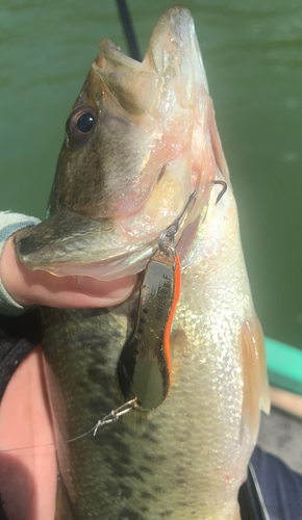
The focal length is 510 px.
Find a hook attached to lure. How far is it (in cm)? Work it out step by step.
Position in the image: (153, 326)
Edges: (139, 405), (193, 192)
Size in pixels = √((193 − 139)² + (405 − 192)²) = 220 px
Actual size ≈ 8.5 cm
Distance from the camera = focal length × actual size / size in pixels = 510 × 8.5 / 220 = 19.7 cm
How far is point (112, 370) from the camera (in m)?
0.23
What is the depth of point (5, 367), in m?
0.26
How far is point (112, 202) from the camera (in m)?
0.20
